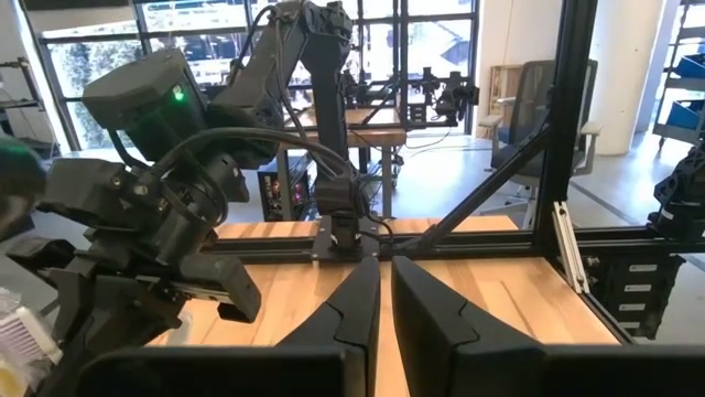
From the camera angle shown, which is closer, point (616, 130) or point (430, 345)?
point (430, 345)

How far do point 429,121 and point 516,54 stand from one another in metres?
2.618

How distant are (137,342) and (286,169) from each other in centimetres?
170.1

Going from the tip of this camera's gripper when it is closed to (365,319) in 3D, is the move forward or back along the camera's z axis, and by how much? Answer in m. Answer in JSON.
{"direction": "back", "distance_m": 0.044}

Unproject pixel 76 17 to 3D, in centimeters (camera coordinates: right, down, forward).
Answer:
(-324.2, -215.2, 411.3)

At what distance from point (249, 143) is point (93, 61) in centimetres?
526.4

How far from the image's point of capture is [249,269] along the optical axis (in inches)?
25.91

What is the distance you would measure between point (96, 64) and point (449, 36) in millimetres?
4202

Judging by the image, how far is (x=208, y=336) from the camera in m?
0.496

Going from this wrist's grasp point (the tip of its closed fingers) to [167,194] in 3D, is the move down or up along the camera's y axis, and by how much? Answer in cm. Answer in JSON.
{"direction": "up", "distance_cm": 2.4}

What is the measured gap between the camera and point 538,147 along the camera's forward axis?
0.571 meters

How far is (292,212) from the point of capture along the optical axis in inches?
79.92

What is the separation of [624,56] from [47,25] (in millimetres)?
6298

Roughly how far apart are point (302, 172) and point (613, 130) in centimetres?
332.8

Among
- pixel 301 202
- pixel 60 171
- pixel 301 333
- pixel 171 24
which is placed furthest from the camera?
pixel 171 24

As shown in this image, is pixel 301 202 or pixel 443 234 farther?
pixel 301 202

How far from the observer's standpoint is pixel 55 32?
13.680 ft

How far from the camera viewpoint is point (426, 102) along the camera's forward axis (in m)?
2.158

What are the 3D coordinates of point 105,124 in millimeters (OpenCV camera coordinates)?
(-167, -52, 236)

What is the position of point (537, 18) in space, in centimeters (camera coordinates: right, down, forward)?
(193.4, -194.8, 374.8)

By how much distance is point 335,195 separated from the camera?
603mm

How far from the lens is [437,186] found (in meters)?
3.197

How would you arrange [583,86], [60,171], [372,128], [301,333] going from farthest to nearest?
[372,128] → [583,86] → [60,171] → [301,333]

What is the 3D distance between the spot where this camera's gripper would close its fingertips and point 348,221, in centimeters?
53.4

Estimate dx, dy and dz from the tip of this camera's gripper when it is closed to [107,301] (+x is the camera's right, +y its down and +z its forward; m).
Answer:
(-0.163, 0.042, 0.108)

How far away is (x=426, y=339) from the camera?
71mm

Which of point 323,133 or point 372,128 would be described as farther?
point 372,128
